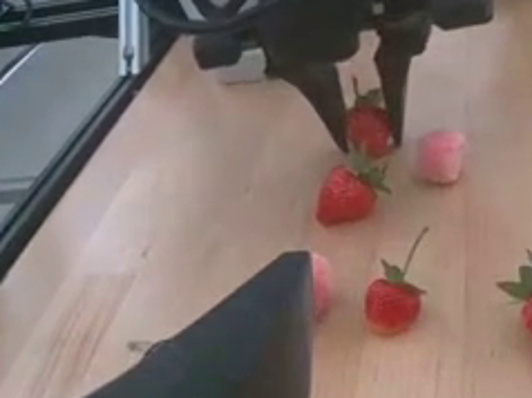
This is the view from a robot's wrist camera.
Input: Which side of the frame, right or left, would you cut away to lose the smooth pale pink fruit located at (445, 144) while keeping the red strawberry located at (352, 188)?
1. right
2. left
Output: 1
Input: An arm moving in from the image's right side grabs the first object it reaches horizontally. Which is it, the berry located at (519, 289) or the red strawberry located at (352, 188)?
1. the red strawberry
2. the berry
Output: 2
Input: Which way should the berry be pushed to move it toward the middle of the photo, right or left?
1. right
2. left
Output: 2
Input: Someone facing the camera is told to glance toward the smooth pale pink fruit located at (445, 144). With 12 o'clock straight ahead, should they glance nearer 3 o'clock or 9 o'clock?
1. 9 o'clock
2. 3 o'clock
Output: 1
